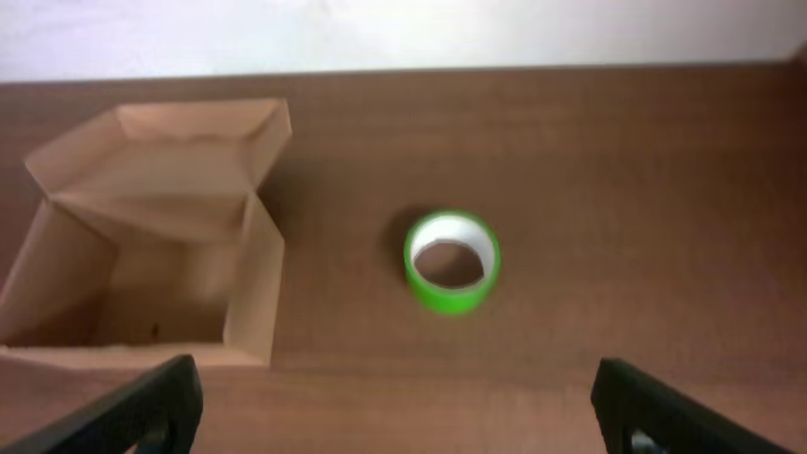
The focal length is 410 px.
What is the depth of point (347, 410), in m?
0.37
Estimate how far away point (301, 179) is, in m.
0.49
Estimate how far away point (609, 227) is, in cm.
45.1
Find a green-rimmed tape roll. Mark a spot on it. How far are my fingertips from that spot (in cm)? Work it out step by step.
Where the fingertips would meet: pixel (398, 375), depth: about 9.5 cm
Green-rimmed tape roll: pixel (452, 226), depth: about 41.6 cm
Forward = object depth - fingertip depth = 41.6 - 9.5 = 32.1 cm
Right of the fingertips: about 5.3 cm
Down from the fingertips: about -3.4 cm
Distance = sqrt(forward^2 + right^2 + down^2) = sqrt(32.1^2 + 5.3^2 + (-3.4)^2) = 32.7 cm
